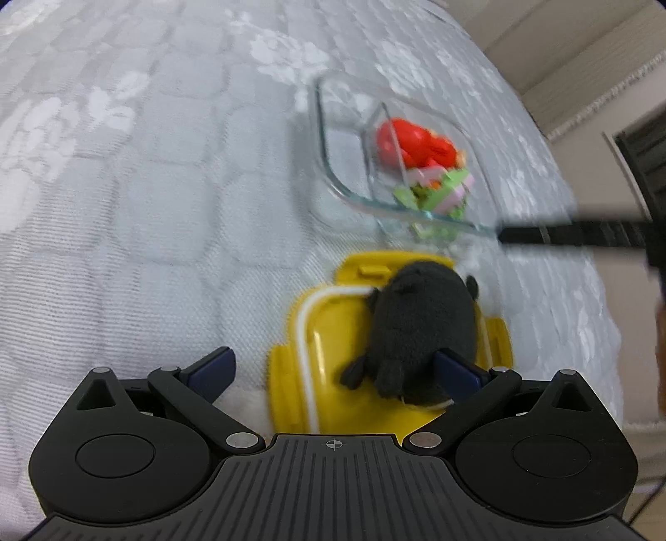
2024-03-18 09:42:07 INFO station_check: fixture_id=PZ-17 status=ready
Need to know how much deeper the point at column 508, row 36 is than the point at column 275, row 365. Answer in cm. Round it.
85
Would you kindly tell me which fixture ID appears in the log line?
PZ-17
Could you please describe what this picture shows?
A black gripper is held over a pale quilted surface, with a dark plush toy on a yellow lid in front of it and a clear container holding colourful soft toys further back.
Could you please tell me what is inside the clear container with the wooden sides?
The container's sides are see-through like glass, not wooden, and it holds red, pink and green soft toys.
